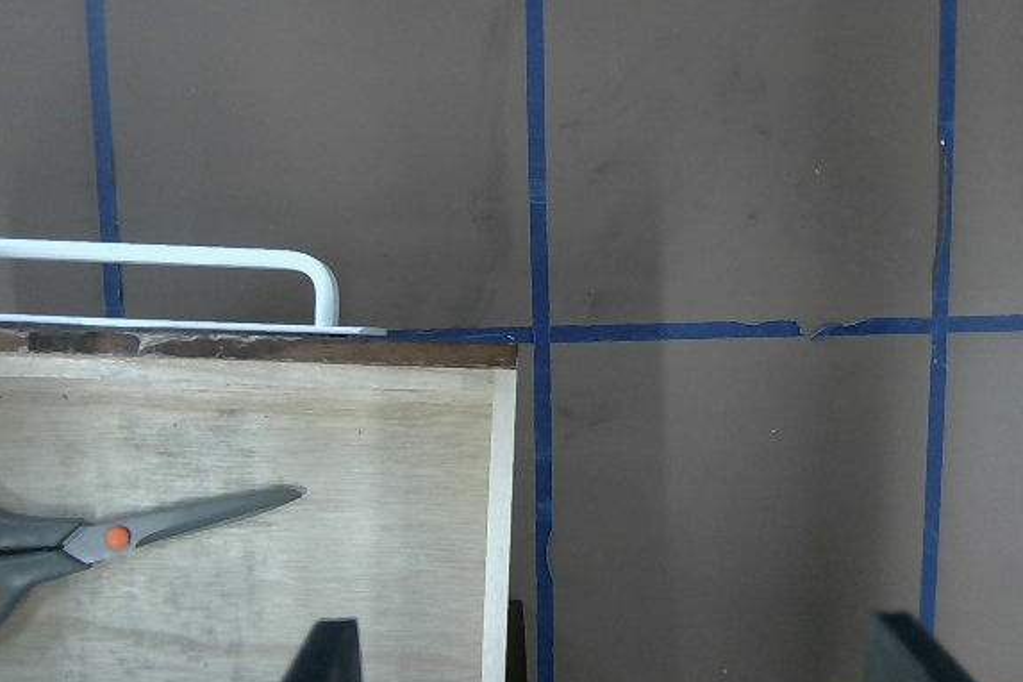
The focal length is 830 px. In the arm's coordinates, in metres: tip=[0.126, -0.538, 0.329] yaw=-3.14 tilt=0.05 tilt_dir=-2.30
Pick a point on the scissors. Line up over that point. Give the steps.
Scissors: at (18, 552)
Spot straight below the gripper: (550, 395)
Error right in the image ≈ -0.230 m
Error up in the image ≈ -0.043 m
Image right, in the arm's axes = (cos(yaw), sin(yaw)) = (cos(-3.14), sin(-3.14)) = (-1.000, -0.002)
Image up, in the arm's axes = (-sin(yaw), cos(yaw)) = (0.002, -1.000)
Move = error right * image right + error up * image up = -0.230 * (-1.000, -0.002) + (-0.043) * (0.002, -1.000) = (0.230, 0.043) m
New position = tip + move = (0.126, -0.538) + (0.230, 0.043) = (0.356, -0.495) m
Distance to move = sqrt(0.230^2 + 0.043^2) = 0.234 m
Lined up before moving (within 0.02 m)? 0.234 >= 0.02, so no
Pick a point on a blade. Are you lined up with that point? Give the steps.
Blade: at (95, 543)
Spot straight below the gripper: (550, 395)
Error right in the image ≈ -0.199 m
Error up in the image ≈ -0.040 m
Image right, in the arm's axes = (cos(yaw), sin(yaw)) = (cos(-3.14), sin(-3.14)) = (-1.000, -0.002)
Image up, in the arm's axes = (-sin(yaw), cos(yaw)) = (0.002, -1.000)
Move = error right * image right + error up * image up = -0.199 * (-1.000, -0.002) + (-0.040) * (0.002, -1.000) = (0.199, 0.040) m
New position = tip + move = (0.126, -0.538) + (0.199, 0.040) = (0.325, -0.498) m
Distance to move = sqrt(0.199^2 + 0.040^2) = 0.203 m
Lined up (within 0.02 m)? 0.203 >= 0.02, so no
